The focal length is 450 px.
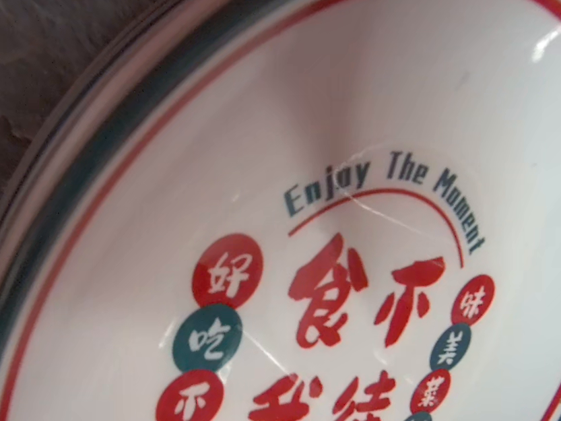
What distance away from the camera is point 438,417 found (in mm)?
173

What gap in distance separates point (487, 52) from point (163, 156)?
8.1cm

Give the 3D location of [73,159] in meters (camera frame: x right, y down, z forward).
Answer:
(-0.032, -0.007, 0.066)

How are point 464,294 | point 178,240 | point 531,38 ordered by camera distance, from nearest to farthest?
1. point 178,240
2. point 531,38
3. point 464,294

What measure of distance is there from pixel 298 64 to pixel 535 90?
74mm

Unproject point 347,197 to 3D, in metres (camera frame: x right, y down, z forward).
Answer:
(0.015, -0.002, 0.116)

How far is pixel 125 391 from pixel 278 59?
0.070m

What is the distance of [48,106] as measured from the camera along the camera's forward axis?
0.098 meters

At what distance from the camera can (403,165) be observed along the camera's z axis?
12.3 cm

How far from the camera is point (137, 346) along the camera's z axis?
90 millimetres

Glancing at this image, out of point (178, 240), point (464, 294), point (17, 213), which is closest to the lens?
point (17, 213)

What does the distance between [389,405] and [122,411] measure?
0.318ft

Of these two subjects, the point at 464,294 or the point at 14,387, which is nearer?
the point at 14,387

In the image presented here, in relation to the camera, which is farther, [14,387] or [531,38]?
[531,38]

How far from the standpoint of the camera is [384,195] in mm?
123

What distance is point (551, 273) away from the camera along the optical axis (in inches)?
6.70

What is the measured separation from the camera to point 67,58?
0.098 metres

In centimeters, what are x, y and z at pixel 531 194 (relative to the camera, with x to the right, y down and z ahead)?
(7.2, -0.3, 15.2)

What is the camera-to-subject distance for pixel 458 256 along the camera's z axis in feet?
0.490

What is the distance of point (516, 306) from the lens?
17.2cm

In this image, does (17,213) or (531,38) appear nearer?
(17,213)
